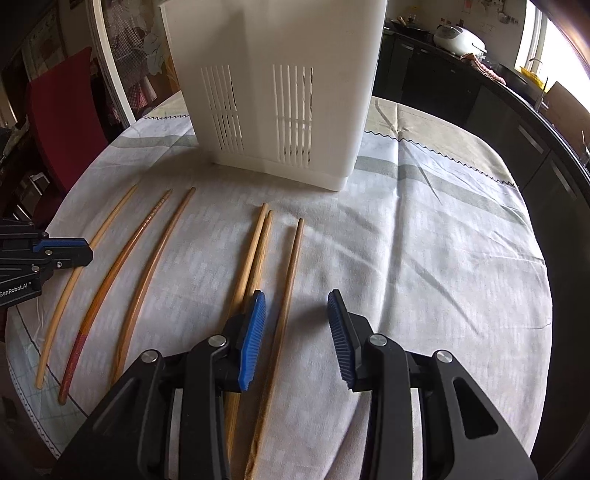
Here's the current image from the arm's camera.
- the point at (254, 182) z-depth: 7.1in
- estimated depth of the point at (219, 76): 4.4in
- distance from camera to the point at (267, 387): 4.1in
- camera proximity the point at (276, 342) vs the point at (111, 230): The point at (276, 342)
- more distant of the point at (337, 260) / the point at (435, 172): The point at (435, 172)
